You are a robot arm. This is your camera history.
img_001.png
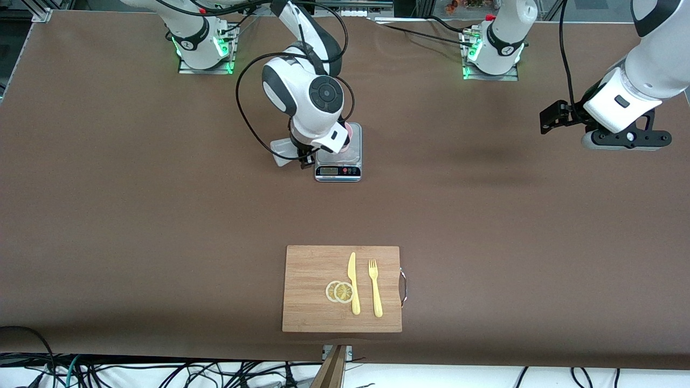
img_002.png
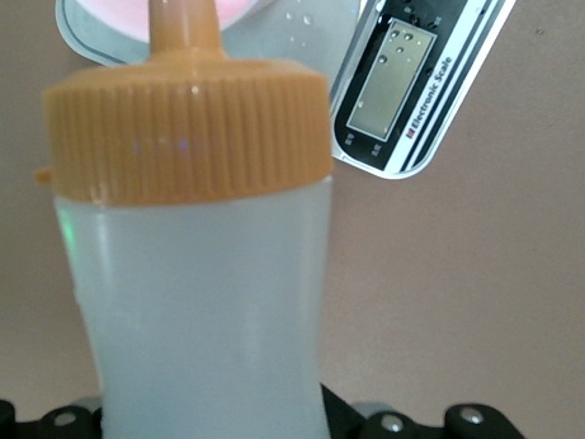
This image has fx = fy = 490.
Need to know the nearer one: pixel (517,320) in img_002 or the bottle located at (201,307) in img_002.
The bottle located at (201,307) in img_002

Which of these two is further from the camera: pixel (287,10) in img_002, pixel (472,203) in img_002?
Pixel (472,203) in img_002

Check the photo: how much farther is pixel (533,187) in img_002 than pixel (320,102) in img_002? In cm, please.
Approximately 18.0 cm

